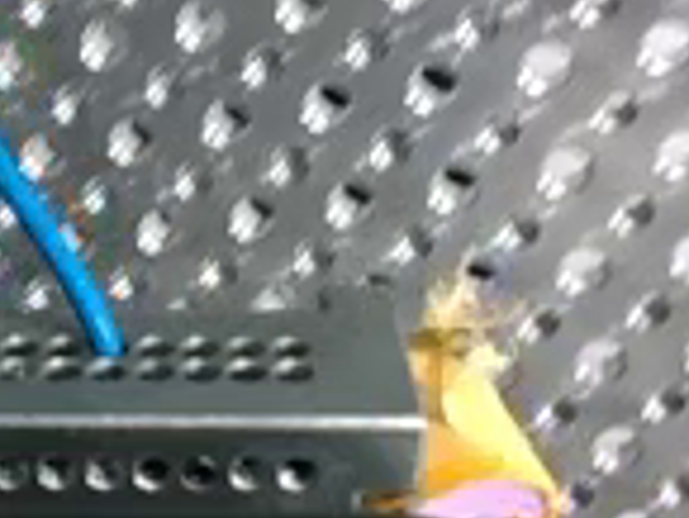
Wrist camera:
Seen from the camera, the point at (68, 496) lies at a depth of 11.3 cm.
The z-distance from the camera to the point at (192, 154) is 27.8 cm.
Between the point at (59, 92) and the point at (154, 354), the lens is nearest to the point at (154, 354).
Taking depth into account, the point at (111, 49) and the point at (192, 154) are 2.6 cm apart.
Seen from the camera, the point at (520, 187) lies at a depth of 27.1 cm.
